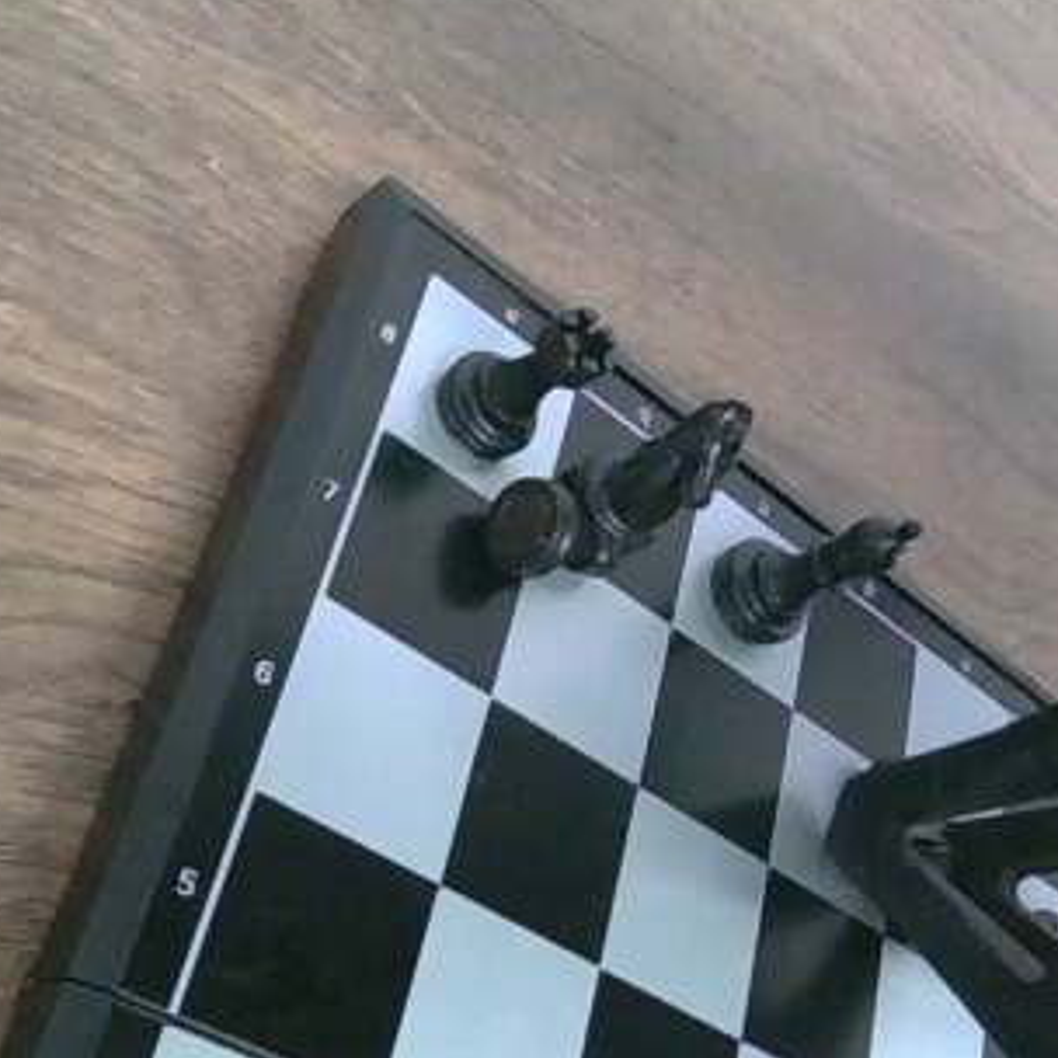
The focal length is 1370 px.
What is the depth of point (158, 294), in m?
0.214
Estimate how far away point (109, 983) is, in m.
0.166
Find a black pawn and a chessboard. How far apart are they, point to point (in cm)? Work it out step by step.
Black pawn: pixel (485, 395), depth ~ 21.5 cm
Chessboard: pixel (464, 986), depth ~ 19.5 cm
Gap in the image plane ~ 8.9 cm
Depth gap = 21.5 - 19.5 = 2.0 cm
Distance = sqrt(gap in the image plane**2 + depth gap**2) = sqrt(8.9**2 + 2.0**2) = 9.1 cm
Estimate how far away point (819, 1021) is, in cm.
23.5
